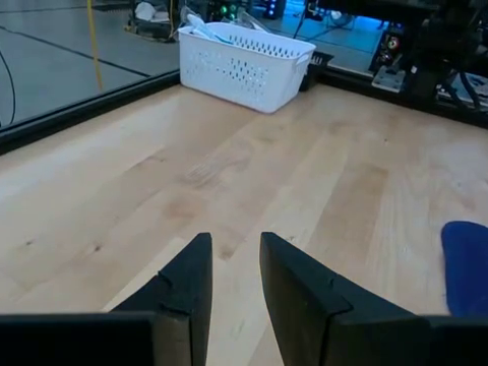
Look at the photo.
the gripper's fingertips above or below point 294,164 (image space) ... below
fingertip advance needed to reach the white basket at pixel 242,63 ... 40.6cm
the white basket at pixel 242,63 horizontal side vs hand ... right
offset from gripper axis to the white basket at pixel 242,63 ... right: 4.3cm, up: 6.0cm
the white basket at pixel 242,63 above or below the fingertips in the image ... above
